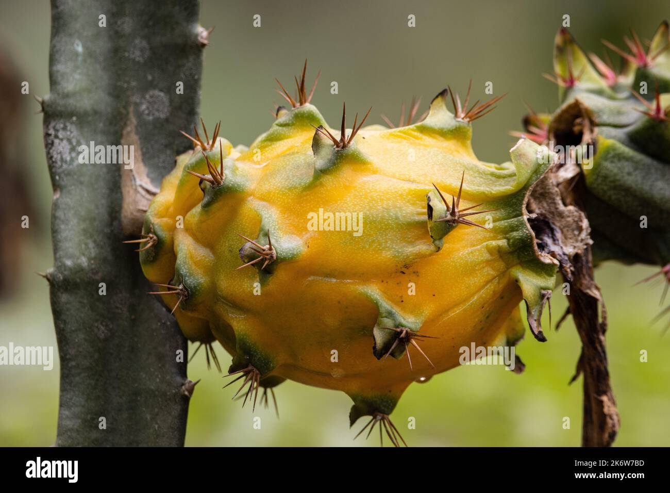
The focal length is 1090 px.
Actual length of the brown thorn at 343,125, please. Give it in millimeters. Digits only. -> 10
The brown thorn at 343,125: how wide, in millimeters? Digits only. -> 1
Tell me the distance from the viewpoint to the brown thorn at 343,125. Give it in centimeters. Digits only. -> 26.7
